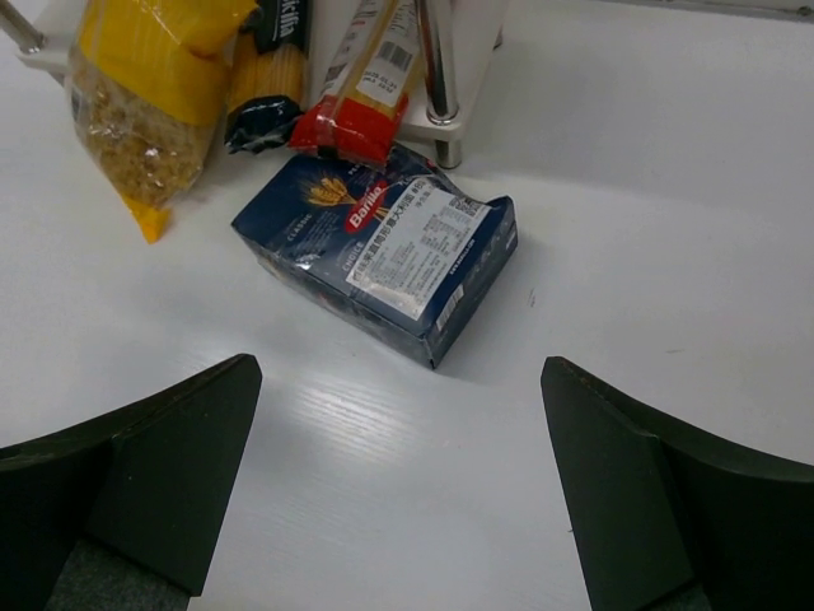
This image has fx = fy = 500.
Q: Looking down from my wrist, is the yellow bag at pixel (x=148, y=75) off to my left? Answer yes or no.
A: Yes.
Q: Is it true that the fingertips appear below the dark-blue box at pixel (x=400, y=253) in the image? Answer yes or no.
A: Yes.
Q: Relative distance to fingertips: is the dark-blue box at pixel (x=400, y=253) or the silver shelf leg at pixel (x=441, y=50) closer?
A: The dark-blue box — that one's closer.
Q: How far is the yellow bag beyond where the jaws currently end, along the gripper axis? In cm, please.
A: Close to 33.6 centimeters.
